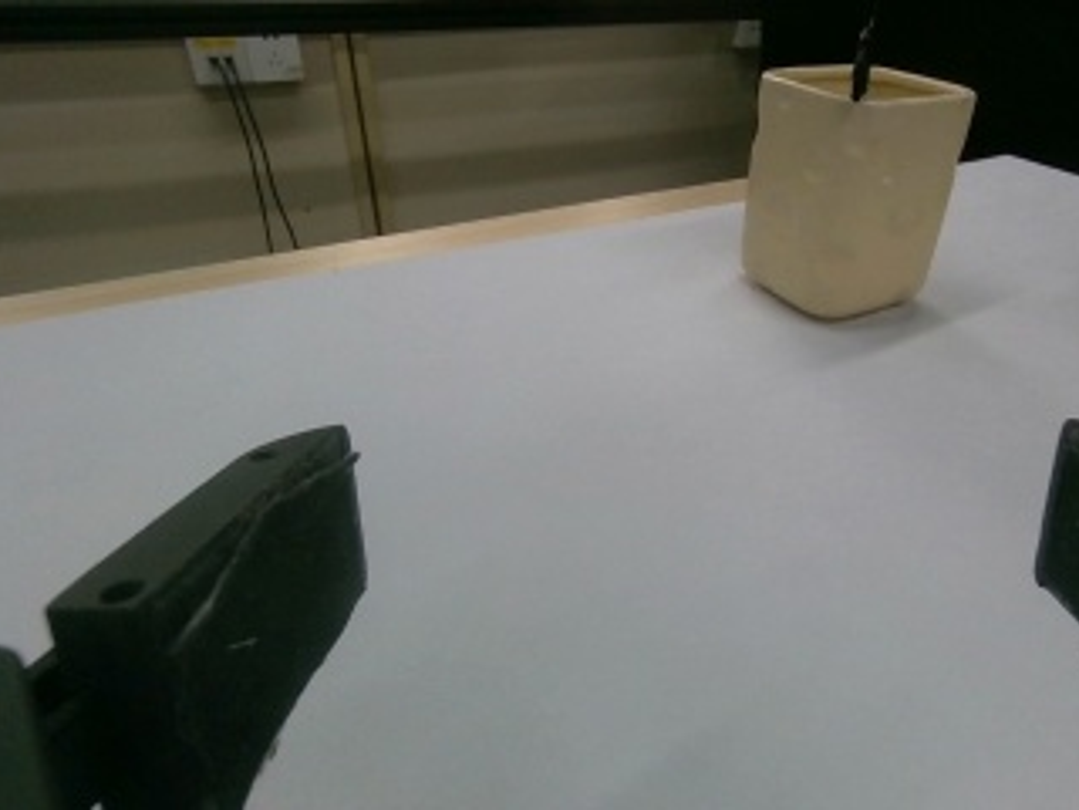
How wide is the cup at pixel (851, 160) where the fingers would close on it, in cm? 9.7 cm.
